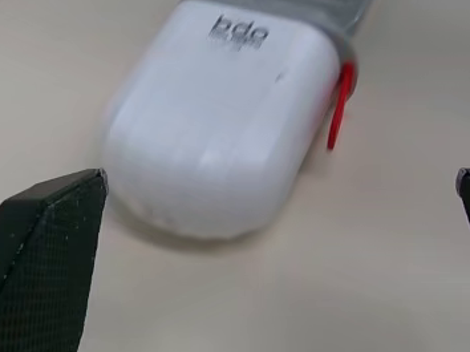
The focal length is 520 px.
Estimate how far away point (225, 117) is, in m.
0.158
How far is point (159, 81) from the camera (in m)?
0.168
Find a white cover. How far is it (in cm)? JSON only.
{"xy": [217, 120], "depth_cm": 15.7}
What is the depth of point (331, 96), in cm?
18.4
